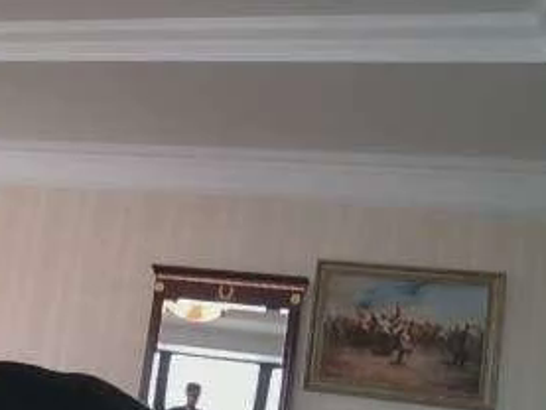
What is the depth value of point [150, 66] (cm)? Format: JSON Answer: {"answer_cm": 305}
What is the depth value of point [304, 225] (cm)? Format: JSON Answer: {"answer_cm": 375}
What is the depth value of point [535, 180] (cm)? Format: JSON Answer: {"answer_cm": 369}
